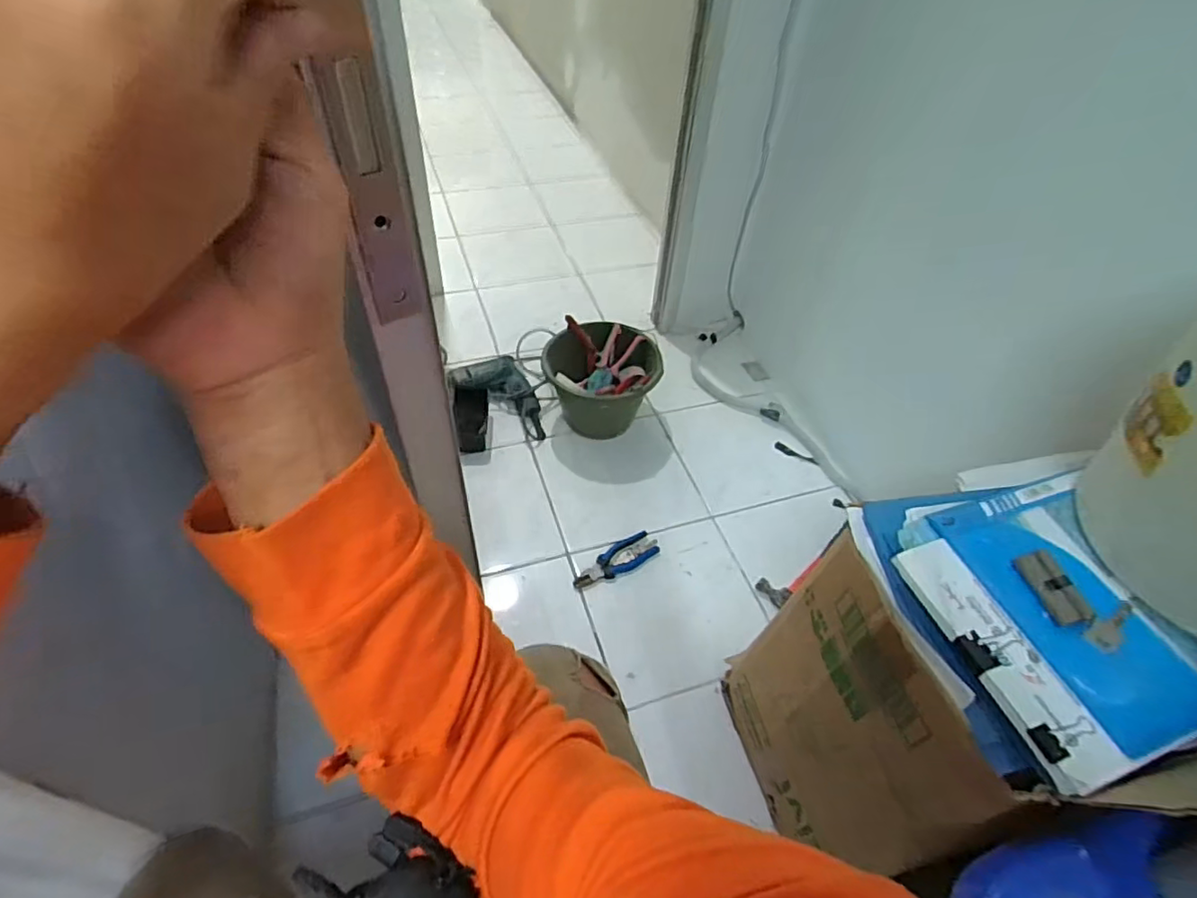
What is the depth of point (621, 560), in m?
1.101
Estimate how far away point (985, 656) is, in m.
0.498
